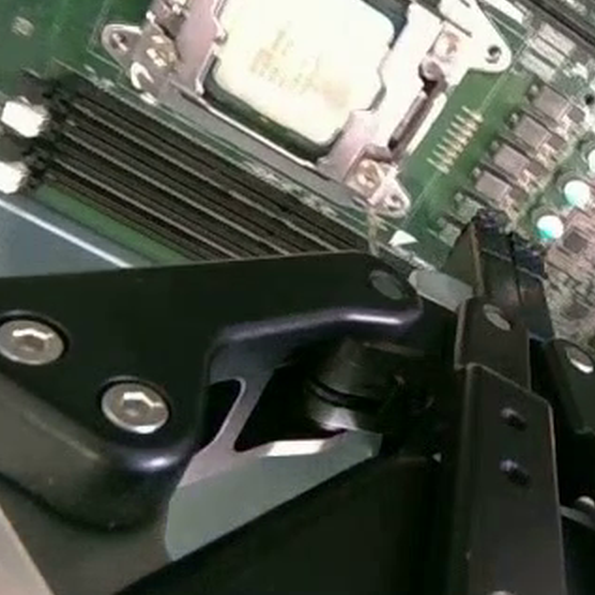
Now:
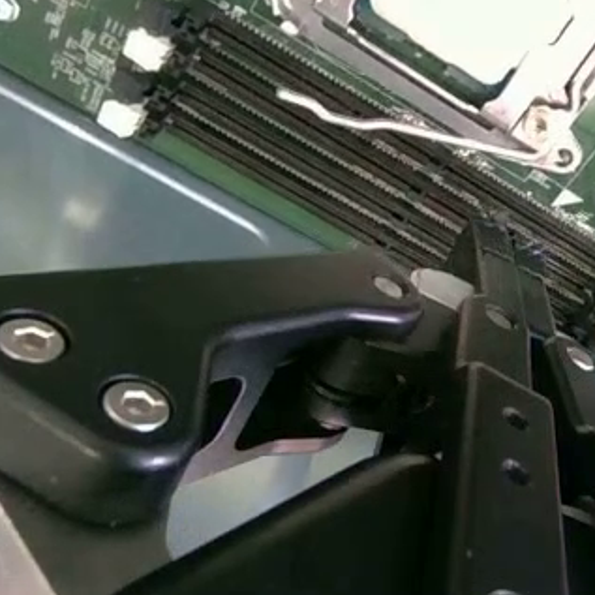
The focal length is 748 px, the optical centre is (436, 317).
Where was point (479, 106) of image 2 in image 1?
[314, 161]
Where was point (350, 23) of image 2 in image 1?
[201, 94]
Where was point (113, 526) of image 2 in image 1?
on the gripper
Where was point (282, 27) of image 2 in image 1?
[143, 97]
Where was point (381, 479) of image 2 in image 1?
on the gripper
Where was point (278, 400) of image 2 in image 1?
on the gripper
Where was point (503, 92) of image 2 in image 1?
[333, 150]
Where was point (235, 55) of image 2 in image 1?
[104, 120]
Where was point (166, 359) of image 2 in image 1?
on the gripper
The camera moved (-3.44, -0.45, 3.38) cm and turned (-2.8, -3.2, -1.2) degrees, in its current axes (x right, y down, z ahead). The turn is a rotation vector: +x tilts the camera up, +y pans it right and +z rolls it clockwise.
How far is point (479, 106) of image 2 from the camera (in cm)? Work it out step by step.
In image 1: (314, 161)
Lens distortion: small
Corrected for the turn = (314, 161) rotated by (2.8, 3.2, 1.2) degrees = (359, 122)
Parallax in x = 359 - 479 = -120 px
Pixels from centre = 359 - 436 = -77 px
Depth = (focal length * move right - pixels from centre * move ahead) / parallax = (748 * (-3.44) - (-77) * 3.38) / (-120) = (-2573.12 - (-260.26)) / (-120) = -2312.86 / (-120) = 19.3 cm
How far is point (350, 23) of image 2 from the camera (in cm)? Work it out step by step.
In image 1: (201, 94)
Lens distortion: small
Corrected for the turn = (201, 94) rotated by (2.8, 3.2, 1.2) degrees = (248, 53)
Parallax in x = 248 - 350 = -102 px
Pixels from centre = 248 - 436 = -188 px
Depth = (focal length * move right - pixels from centre * move ahead) / parallax = (748 * (-3.44) - (-188) * 3.38) / (-102) = (-2573.12 - (-635.44)) / (-102) = -1937.68 / (-102) = 19.0 cm
